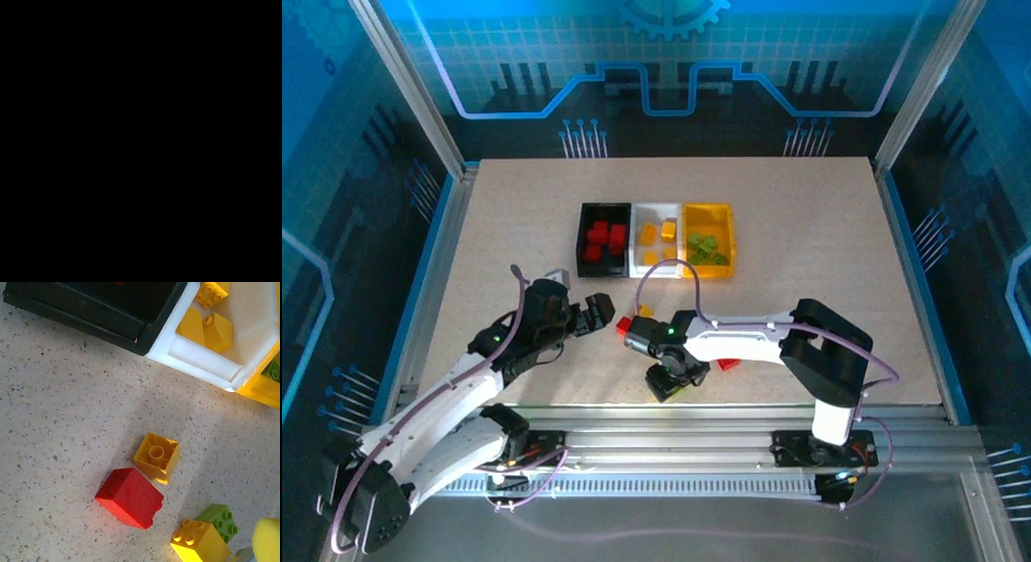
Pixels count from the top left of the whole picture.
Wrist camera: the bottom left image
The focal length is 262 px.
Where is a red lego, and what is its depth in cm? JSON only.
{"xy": [129, 497], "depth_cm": 19.7}
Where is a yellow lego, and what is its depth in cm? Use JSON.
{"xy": [157, 456], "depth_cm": 24.0}
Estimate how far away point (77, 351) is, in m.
0.230
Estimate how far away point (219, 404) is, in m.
0.316
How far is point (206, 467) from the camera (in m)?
0.288
